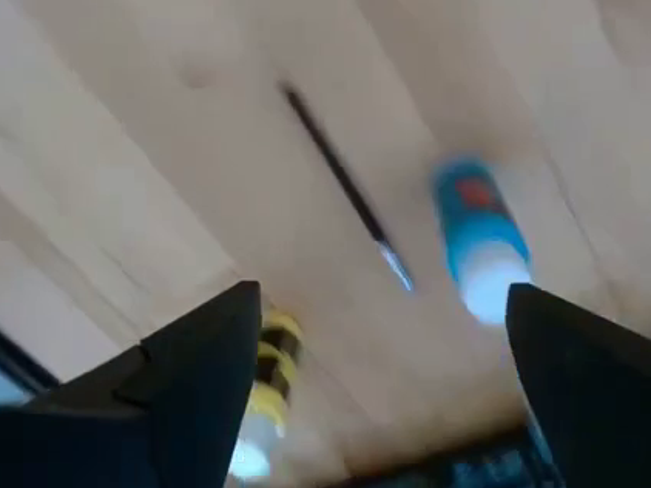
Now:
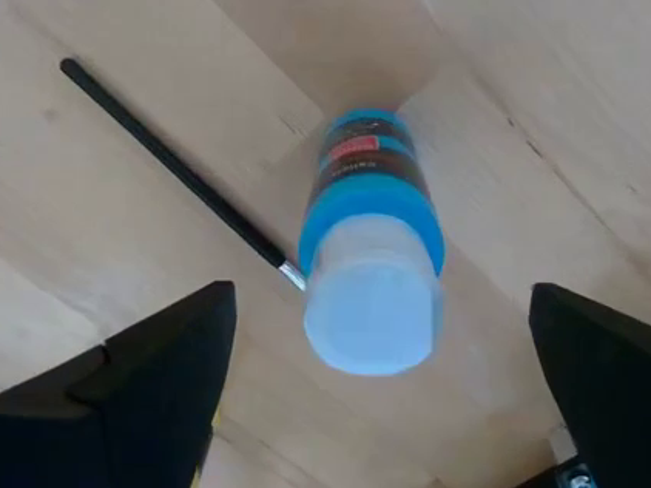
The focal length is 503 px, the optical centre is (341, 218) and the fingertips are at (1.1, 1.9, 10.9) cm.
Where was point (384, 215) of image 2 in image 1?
[503, 241]
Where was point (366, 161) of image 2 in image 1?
[488, 204]
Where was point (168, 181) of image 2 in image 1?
[328, 182]
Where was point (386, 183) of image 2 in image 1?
[503, 222]
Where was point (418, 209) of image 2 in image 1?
[518, 240]
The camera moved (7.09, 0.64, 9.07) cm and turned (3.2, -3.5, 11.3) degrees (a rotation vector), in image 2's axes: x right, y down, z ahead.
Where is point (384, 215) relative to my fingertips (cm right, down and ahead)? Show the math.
In image 1: (503, 241)
Lens distortion: small
Without the rotation = (503, 241) rotated by (-3.2, 3.5, -11.3) degrees = (542, 234)
Shift in x = 542 − 384 = 158 px
Pixels from centre = 542 − 341 = 201 px
Depth = (focal length × move right − pixels from centre × move ahead) ÷ shift = (503 × 7.09 − 201 × 9.07) ÷ 158 = (3566.27 − 1823.07) ÷ 158 = 1743.2 ÷ 158 = 11.0 cm
Right of the camera = (x − centre x) × depth ÷ focal length = (384 − 341) × 11.0 ÷ 503 = 0.9 cm
Down from the camera = (y − centre y) × depth ÷ focal length = (215 − 218) × 11.0 ÷ 503 = -0.1 cm
From the fingertips = (right, down, depth) − fingertips = (0.9, -0.1, 11.0) − (1.1, 1.9, 10.9) = (-0.2, -2.0, 0.1) cm
Would the fingertips close on that exact spot? maybe
